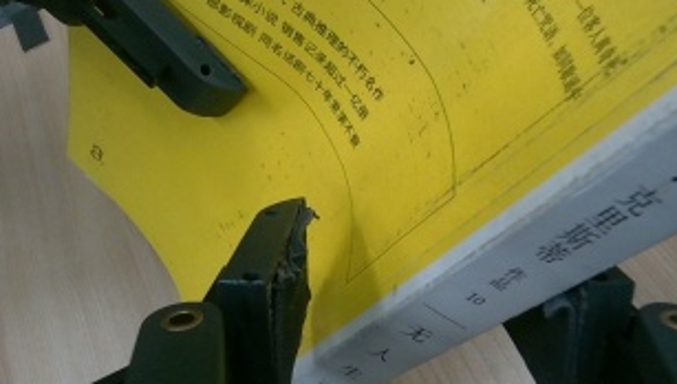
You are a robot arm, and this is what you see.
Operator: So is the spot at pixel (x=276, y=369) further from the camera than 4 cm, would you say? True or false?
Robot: true
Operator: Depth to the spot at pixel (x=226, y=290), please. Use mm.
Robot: 71 mm.
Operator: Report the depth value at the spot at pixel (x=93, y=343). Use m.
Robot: Around 0.256 m.
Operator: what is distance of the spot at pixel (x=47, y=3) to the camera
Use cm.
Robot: Roughly 12.3 cm.
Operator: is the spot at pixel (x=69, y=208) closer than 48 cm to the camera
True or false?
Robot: true
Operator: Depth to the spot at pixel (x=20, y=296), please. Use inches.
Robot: About 10.9 in.
